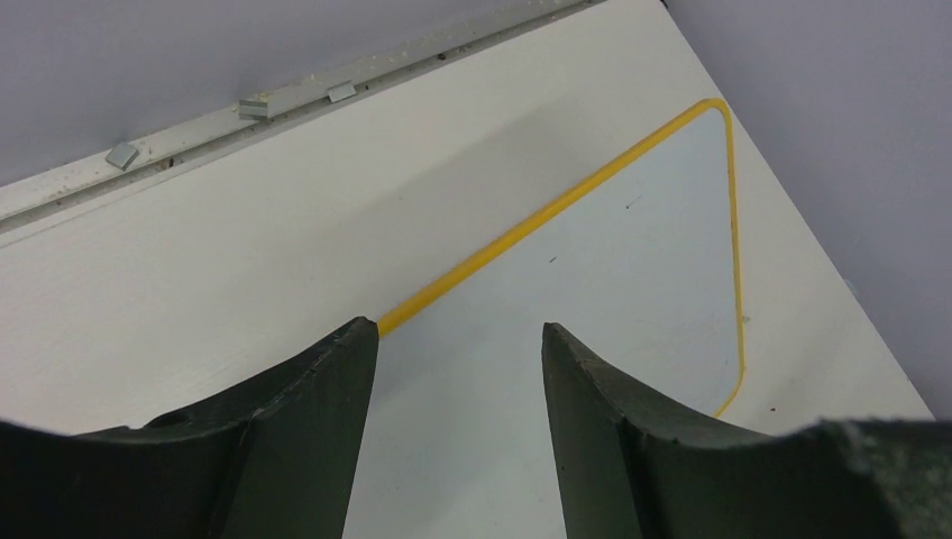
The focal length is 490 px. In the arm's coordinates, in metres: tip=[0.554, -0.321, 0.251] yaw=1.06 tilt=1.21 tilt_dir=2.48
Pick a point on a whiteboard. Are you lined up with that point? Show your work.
Whiteboard: at (620, 270)
Spot straight below the gripper: (398, 358)
Error right in the picture ≈ 0.136 m
Error up in the picture ≈ 0.062 m
Picture right, in the arm's axes = (cos(yaw), sin(yaw)) = (cos(1.06), sin(1.06)) = (0.489, 0.872)
Picture up, in the arm's axes = (-sin(yaw), cos(yaw)) = (-0.872, 0.489)
Move = error right × picture right + error up × picture up = 0.136 × (0.489, 0.872) + 0.062 × (-0.872, 0.489) = (0.012, 0.149) m
New position = tip + move = (0.554, -0.321) + (0.012, 0.149) = (0.566, -0.172) m
Distance to move = √(0.012² + 0.149²) = 0.149 m
Lined up (within 0.02 m)? 0.149 ≥ 0.02, so no
